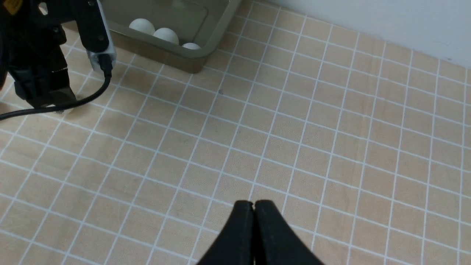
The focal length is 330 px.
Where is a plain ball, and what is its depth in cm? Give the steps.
Location: (141, 24)
Edges: (132, 21), (154, 29)
Apparent size = sqrt((154 - 132)^2 + (29 - 21)^2) = 23 px
True size: about 3.5 cm
Distance from the camera = focal length * true size / apparent size = 330 * 3.5 / 23 = 50.2 cm
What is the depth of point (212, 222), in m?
0.438
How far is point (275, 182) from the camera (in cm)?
46.6
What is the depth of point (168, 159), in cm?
46.7
